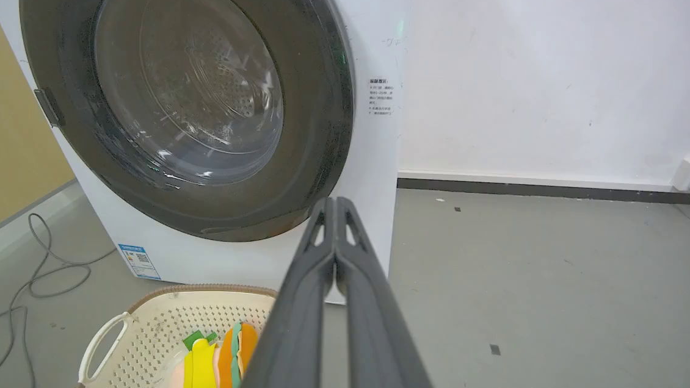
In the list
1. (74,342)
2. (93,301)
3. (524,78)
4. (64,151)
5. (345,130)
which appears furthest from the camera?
(524,78)

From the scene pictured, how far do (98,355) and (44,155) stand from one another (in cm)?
77.1

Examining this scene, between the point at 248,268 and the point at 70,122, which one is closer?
the point at 70,122

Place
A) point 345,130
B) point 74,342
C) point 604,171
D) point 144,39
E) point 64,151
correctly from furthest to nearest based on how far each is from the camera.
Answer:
point 604,171
point 74,342
point 64,151
point 144,39
point 345,130

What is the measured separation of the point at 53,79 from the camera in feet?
1.33

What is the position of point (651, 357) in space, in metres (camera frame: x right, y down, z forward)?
(0.581, 0.309, 0.562)

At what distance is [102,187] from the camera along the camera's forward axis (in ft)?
1.79

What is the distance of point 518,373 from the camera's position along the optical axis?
0.55m

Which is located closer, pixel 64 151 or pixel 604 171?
pixel 64 151

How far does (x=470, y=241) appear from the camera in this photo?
842 mm

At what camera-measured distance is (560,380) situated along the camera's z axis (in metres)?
0.54

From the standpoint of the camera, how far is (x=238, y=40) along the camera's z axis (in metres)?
0.41

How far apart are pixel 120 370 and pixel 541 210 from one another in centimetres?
110.6

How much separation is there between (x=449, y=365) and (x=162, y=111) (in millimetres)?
692

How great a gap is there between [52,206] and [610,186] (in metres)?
1.86

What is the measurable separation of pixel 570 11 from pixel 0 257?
1.73m

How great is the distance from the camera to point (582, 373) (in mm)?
546

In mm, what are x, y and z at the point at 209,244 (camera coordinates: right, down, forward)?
(-273, 101, 590)

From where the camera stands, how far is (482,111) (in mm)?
884

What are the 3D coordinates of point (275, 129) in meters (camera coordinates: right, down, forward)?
(-0.112, -0.104, 0.472)

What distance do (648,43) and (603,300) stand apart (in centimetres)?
63.6

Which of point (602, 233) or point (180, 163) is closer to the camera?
point (180, 163)

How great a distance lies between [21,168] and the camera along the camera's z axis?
33.92 inches
